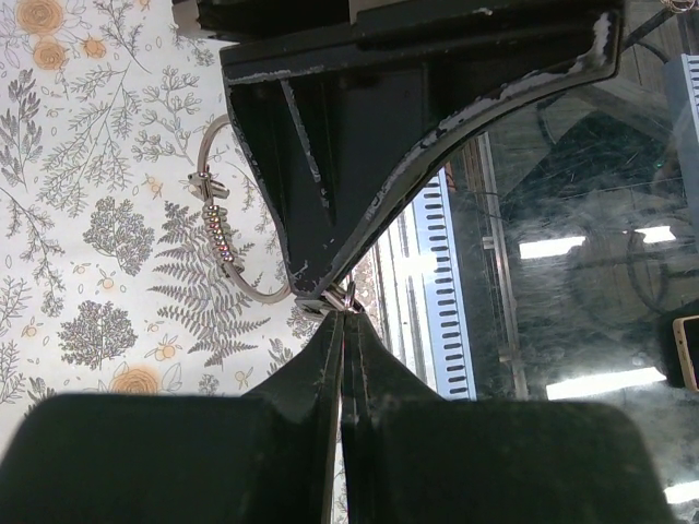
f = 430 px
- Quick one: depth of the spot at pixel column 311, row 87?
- around 11.8 cm
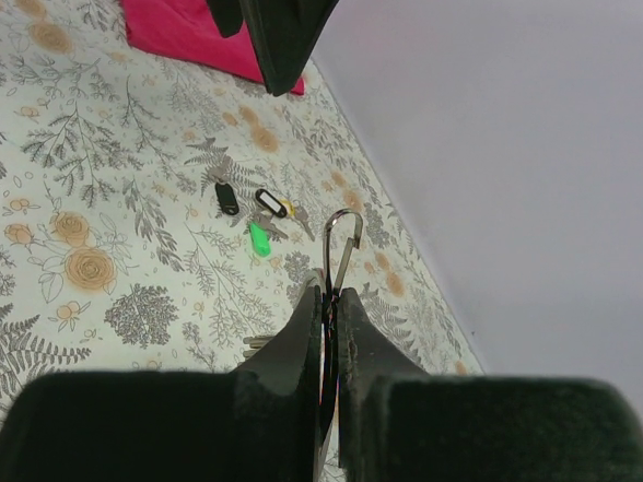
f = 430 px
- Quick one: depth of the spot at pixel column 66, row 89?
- around 43.0 cm
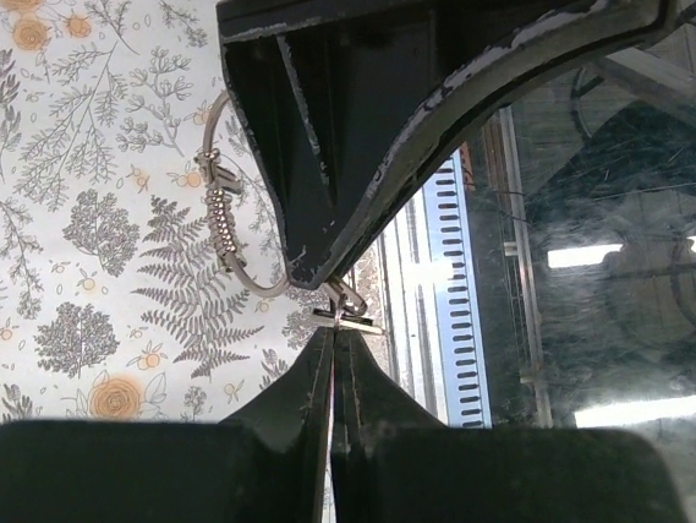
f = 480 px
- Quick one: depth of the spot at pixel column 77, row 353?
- around 37.4 cm
